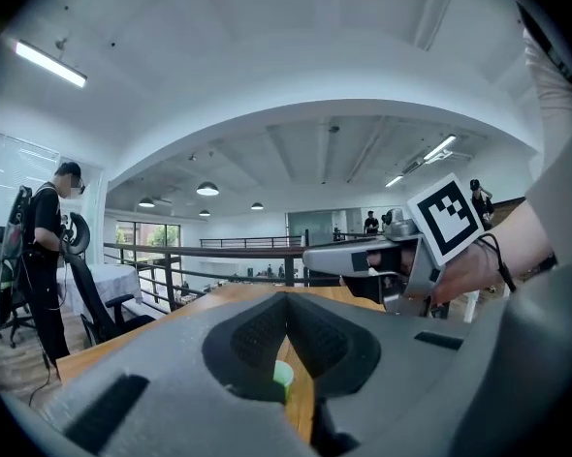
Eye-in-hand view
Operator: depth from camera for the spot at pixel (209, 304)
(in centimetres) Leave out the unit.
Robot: 67.1
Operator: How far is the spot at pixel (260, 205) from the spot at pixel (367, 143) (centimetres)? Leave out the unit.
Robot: 469.1
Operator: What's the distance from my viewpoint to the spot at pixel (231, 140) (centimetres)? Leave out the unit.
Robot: 345.6
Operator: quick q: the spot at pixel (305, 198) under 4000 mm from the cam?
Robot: no
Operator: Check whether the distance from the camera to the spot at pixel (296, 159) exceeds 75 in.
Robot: yes
